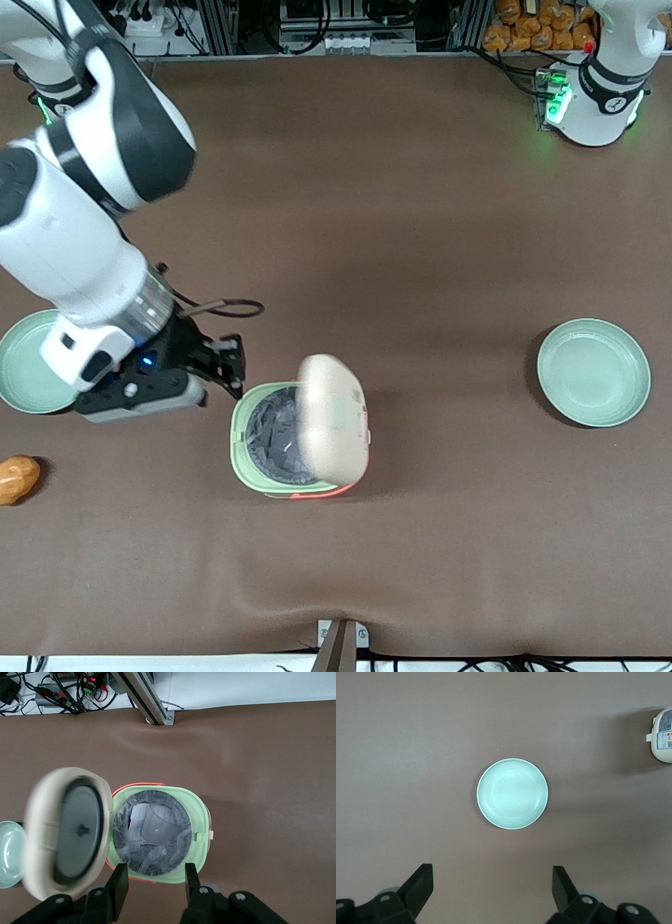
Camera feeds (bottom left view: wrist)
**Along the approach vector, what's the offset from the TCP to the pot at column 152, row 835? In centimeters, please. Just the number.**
10.4

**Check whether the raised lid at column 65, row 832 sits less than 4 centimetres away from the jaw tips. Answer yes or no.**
No.

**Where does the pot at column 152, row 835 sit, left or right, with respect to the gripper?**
left

